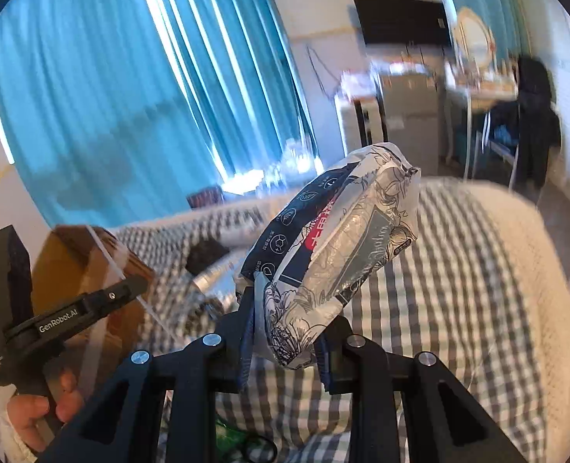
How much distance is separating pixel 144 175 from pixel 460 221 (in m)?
1.44

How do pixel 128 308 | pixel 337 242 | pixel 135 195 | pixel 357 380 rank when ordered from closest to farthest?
pixel 357 380, pixel 337 242, pixel 128 308, pixel 135 195

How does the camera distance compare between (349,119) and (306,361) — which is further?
(349,119)

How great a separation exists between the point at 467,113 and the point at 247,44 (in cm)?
166.3

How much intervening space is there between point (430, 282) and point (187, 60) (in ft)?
6.68

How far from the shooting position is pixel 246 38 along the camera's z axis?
136.7 cm

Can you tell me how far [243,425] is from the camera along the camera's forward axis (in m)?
0.18

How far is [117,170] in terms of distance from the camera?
995 mm

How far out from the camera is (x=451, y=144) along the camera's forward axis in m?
1.49

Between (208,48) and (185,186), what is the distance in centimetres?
113.1

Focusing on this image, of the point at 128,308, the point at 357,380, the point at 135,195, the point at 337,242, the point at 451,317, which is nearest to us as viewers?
the point at 357,380

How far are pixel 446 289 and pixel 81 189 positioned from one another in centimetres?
126.3

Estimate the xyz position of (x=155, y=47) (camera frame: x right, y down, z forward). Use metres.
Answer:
(-0.948, -1.348, 1.165)

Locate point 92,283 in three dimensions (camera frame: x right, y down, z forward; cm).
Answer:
(-26.1, 7.1, 24.2)

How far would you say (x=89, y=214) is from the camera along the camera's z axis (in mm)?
826

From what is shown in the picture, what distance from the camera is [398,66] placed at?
1.17 m

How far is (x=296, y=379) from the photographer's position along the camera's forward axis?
0.19 metres

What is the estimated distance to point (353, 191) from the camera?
8.8 cm

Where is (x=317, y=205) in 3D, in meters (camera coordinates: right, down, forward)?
(0.013, -0.010, 0.096)

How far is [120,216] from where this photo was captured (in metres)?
1.01

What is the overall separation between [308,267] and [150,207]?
4.615 feet

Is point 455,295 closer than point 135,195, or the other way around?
point 455,295

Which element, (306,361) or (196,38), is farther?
(196,38)
